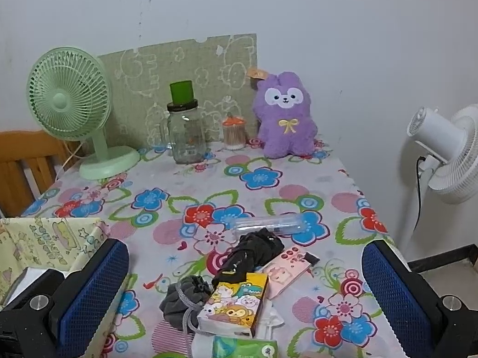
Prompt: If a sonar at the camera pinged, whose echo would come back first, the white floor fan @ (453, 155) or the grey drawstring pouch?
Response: The grey drawstring pouch.

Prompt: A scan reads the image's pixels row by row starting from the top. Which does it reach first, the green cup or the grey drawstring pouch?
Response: The green cup.

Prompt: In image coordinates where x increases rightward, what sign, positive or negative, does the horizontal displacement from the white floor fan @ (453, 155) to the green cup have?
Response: Negative.

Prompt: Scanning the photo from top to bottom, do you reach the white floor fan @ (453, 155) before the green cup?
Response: No.

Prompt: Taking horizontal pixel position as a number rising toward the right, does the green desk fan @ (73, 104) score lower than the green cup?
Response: Yes.

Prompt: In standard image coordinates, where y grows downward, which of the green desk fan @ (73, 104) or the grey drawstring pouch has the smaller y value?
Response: The green desk fan.

